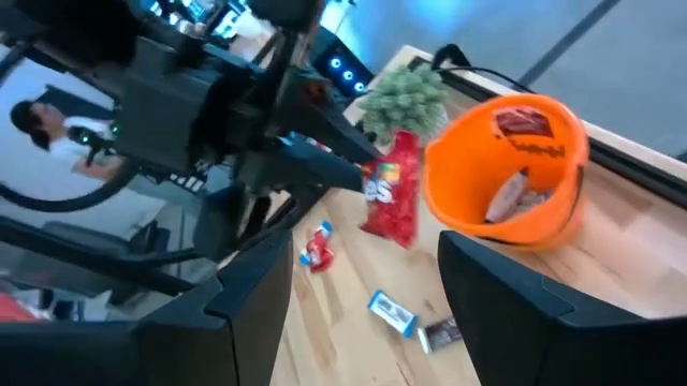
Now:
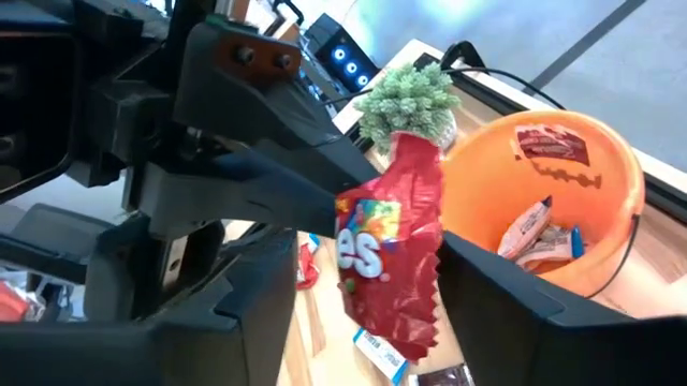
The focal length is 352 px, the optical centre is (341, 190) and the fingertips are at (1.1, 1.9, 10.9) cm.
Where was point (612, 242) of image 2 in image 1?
[565, 191]
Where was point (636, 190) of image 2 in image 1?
[581, 148]
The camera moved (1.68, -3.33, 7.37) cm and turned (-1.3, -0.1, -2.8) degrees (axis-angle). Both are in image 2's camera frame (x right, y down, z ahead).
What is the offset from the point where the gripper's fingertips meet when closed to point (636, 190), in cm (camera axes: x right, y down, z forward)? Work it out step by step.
Same point in image 1: (581, 148)
Lens distortion: small
With the camera's turn undone = (581, 148) rotated by (1.3, 0.1, 2.8) degrees = (584, 152)
Shift in x = 584 − 636 = -52 px
Pixels from centre = 584 − 341 = 243 px
Depth = (focal length × move right − pixels from centre × move ahead) ÷ shift = (352 × 1.68 − 243 × 7.37) ÷ (-52) = (591.36 − 1790.91) ÷ (-52) = -1199.55 ÷ (-52) = 23.1 cm
Right of the camera ≈ 19.7 cm
Down from the camera ≈ 0.0 cm
Offset = (right, down, depth) − fingertips = (19.7, 0.0, 23.1) − (1.1, 1.9, 10.9) = (18.6, -1.9, 12.2) cm
If I closed now, would that point be between the fingertips? no
